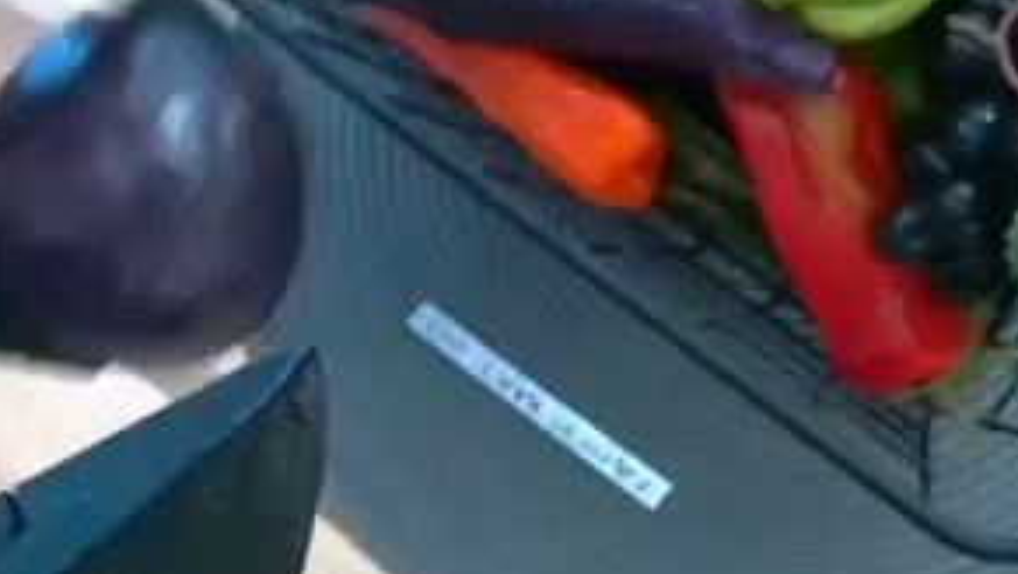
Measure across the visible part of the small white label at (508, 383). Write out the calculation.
Actual size ≈ 9.9 cm
Edges: (413, 312), (663, 499)
Apparent size = √((663 - 413)² + (499 - 312)²) = 312 px
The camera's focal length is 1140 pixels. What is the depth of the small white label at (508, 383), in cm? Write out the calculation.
Distance from the camera = focal length × actual size / apparent size = 1140 × 9.9 / 312 = 36.2 cm
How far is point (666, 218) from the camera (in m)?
0.363
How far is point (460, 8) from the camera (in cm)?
30.7
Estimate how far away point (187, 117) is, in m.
0.202
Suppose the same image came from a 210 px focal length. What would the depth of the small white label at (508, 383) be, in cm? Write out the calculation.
Distance from the camera = focal length × actual size / apparent size = 210 × 9.9 / 312 = 6.7 cm
